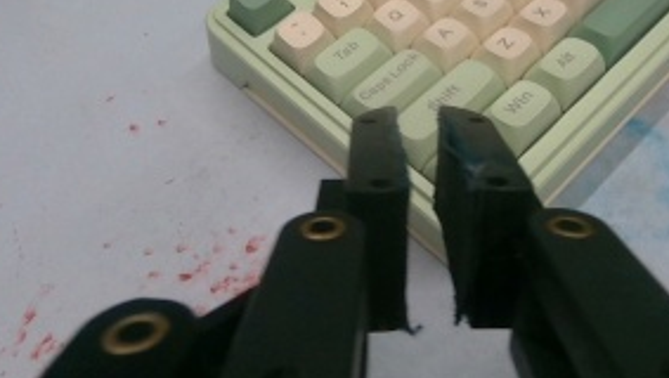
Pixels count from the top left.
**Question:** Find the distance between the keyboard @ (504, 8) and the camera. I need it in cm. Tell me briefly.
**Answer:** 17.2 centimetres or so.

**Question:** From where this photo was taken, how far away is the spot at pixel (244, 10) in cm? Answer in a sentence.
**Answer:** It's roughly 18.9 centimetres from the lens.

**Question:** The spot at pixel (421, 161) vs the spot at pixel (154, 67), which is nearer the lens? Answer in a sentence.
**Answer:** It looks like the spot at pixel (421, 161) is nearer.

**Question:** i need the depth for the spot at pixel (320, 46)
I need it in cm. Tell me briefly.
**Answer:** Roughly 17.9 centimetres from the viewpoint.

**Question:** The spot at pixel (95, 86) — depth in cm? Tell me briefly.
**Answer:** About 24.2 centimetres.

